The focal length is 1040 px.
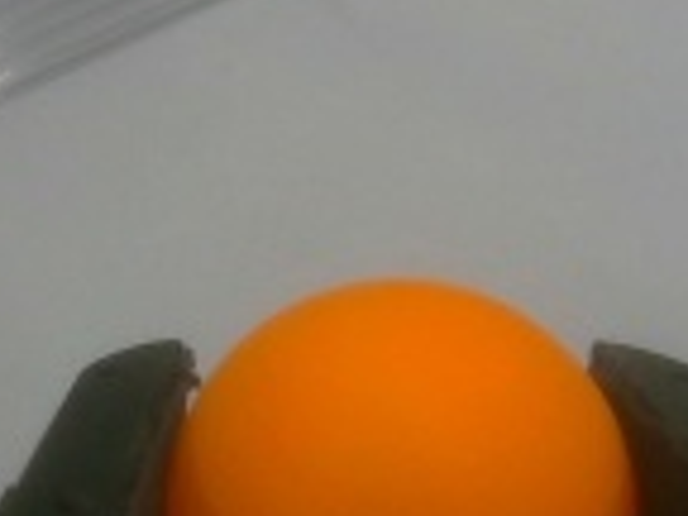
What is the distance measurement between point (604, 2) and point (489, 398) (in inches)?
10.38

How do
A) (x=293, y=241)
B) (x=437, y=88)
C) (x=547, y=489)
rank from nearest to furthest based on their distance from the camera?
(x=547, y=489) < (x=293, y=241) < (x=437, y=88)

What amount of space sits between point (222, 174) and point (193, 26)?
6.3cm

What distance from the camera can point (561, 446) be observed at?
0.254 feet

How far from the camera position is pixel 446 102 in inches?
11.15

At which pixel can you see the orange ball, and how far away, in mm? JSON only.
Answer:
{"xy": [398, 504], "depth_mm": 71}

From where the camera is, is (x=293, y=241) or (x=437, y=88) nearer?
(x=293, y=241)

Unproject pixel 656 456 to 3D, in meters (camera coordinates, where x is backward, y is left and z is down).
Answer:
(-0.082, -0.025, 0.016)

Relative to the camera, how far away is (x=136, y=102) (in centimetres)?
28.0

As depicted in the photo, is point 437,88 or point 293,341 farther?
point 437,88

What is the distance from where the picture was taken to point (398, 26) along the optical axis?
30.6cm

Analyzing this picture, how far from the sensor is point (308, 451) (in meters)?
0.073

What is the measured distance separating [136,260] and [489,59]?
118 mm

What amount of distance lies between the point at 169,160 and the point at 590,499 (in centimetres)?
20.2

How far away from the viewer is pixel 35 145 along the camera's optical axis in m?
0.268

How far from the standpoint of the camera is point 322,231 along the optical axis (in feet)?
0.819

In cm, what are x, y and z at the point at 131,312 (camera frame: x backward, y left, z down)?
(-23.0, 4.8, 1.2)

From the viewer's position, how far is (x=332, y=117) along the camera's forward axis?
27.8 centimetres
